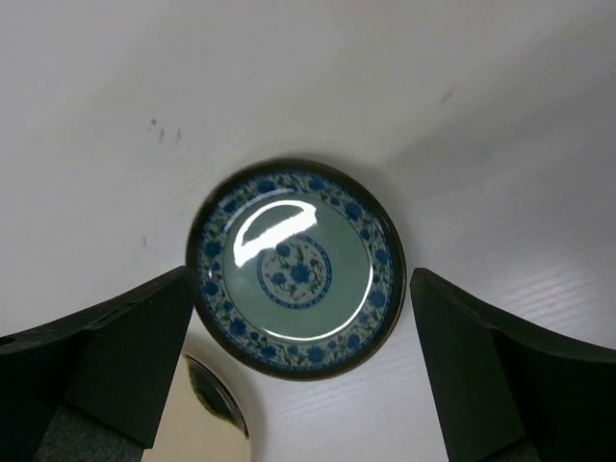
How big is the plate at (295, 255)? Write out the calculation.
Actual size ≈ 14.8 cm
Edge pixels: (275, 161), (320, 378)
Size in the image = √((320 − 275)² + (378 − 161)²) = 222 px
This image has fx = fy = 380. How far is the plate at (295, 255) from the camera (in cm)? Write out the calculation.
Depth = focal length × actual size ÷ size in the image = 380 × 14.8 ÷ 222 = 25.3 cm
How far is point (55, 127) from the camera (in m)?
0.291
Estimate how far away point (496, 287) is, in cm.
23.4
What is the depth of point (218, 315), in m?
0.271
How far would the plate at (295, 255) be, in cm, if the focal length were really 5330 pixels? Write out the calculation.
Depth = focal length × actual size ÷ size in the image = 5330 × 14.8 ÷ 222 = 355.3 cm
